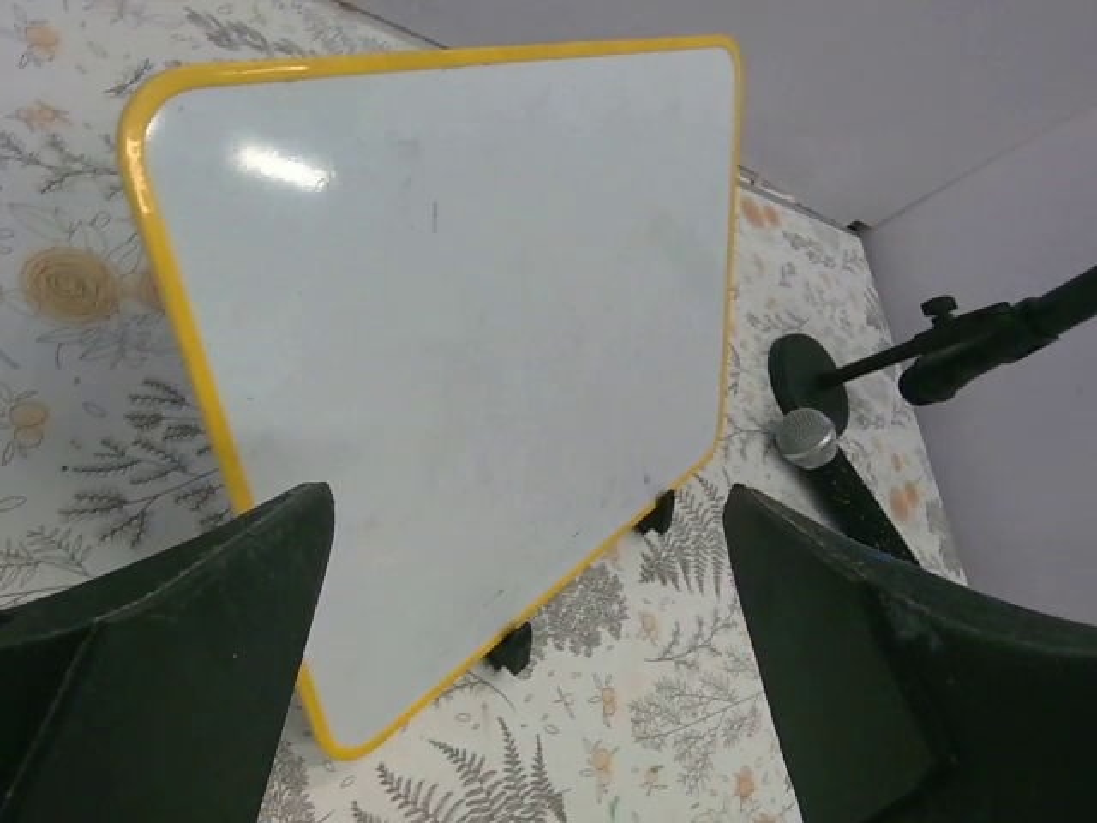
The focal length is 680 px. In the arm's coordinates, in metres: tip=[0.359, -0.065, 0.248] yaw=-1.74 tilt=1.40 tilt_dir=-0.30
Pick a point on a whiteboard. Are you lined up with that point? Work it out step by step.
Whiteboard: pixel (443, 282)
Spot straight below the gripper: (245, 632)
Gap right in the picture ≈ 0.014 m
Gap up in the picture ≈ 0.118 m
Picture right, in the arm's axes = (cos(yaw), sin(yaw)) = (cos(-1.74), sin(-1.74)) = (-0.168, -0.986)
Picture up, in the arm's axes = (-sin(yaw), cos(yaw)) = (0.986, -0.168)
Move = gap right · picture right + gap up · picture up = 0.014 · (-0.168, -0.986) + 0.118 · (0.986, -0.168) = (0.114, -0.034) m
Target = tip + move = (0.359, -0.065) + (0.114, -0.034) = (0.473, -0.099) m
Distance to move = √(0.114² + (-0.034)²) = 0.119 m
Lined up (within 0.02 m)? 0.119 ≥ 0.02, so no
